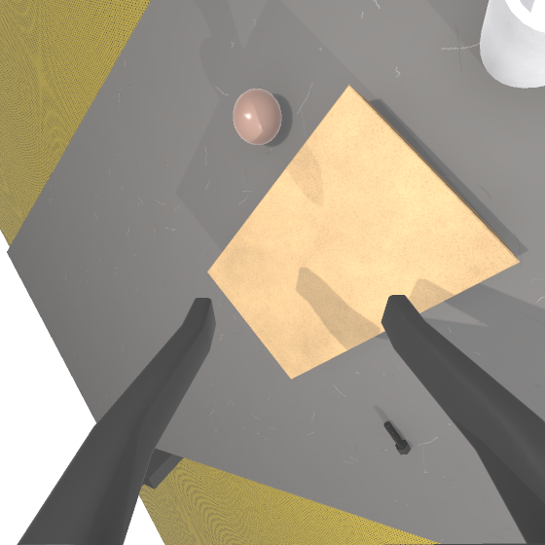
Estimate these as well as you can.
Depth-wise, the bolt seen at 398,439 or the box seen at 351,240: which comes first?
The box.

How far does the ball seen at 257,116 lie from the point of view of this shot? I need it in inches.
Approx. 8.4in.

How far does the camera sit from the surface at 345,431? I need it in inches.
Approx. 12.6in.

From the camera's point of view, is the surface at 212,77 or the surface at 116,48 farther away?
The surface at 116,48.

What's the z-distance of the surface at 122,261 from the camera? I need it in inches.
Approx. 18.7in.

Find the distance between the surface at 274,308 and the camera. I need it in inches.
Approx. 9.9in.

Say the depth of the surface at 211,31. I need it in inches.
Approx. 9.9in.

